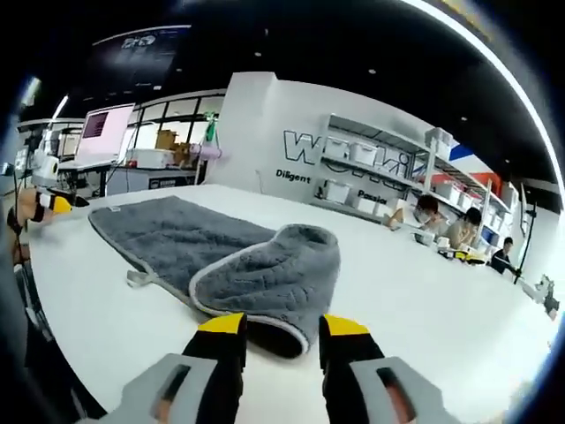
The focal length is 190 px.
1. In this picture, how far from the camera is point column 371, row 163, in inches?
74.4 inches or so.
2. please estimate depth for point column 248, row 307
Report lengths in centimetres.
17.3 centimetres from the camera.
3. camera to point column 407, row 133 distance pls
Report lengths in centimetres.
220.2 centimetres, roughly.
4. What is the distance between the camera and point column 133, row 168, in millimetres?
The camera is 1652 millimetres from point column 133, row 168.
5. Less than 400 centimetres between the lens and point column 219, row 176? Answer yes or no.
yes
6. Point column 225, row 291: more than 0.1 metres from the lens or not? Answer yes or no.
yes
